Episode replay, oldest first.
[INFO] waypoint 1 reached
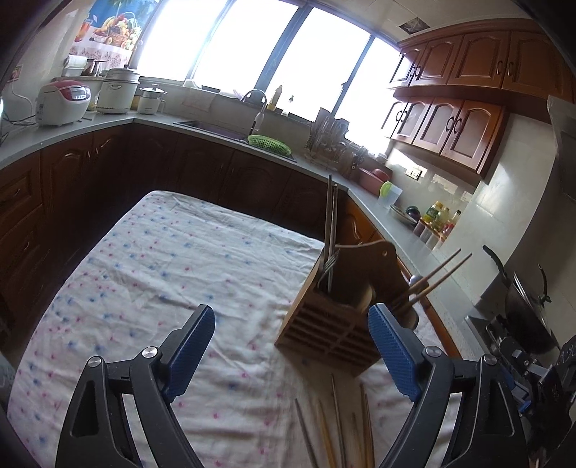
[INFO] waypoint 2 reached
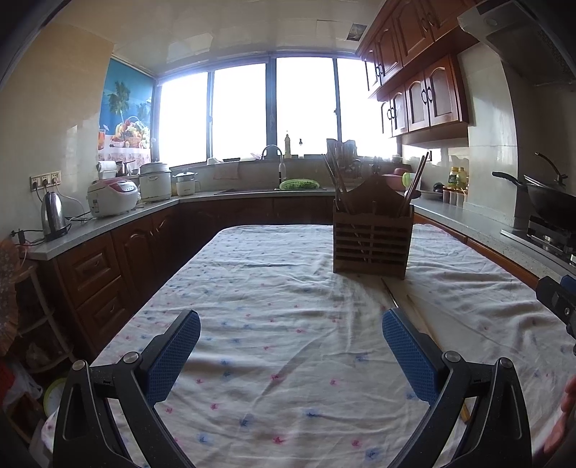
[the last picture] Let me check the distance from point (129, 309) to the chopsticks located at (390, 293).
46.0 inches
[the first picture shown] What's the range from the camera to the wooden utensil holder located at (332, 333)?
10.1 inches
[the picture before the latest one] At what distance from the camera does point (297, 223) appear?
55.0 inches
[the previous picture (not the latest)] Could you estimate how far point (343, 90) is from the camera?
61.0 inches
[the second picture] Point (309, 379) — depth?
7.4 inches
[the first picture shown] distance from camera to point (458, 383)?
2.0 inches
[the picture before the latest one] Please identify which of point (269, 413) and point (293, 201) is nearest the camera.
Point (269, 413)
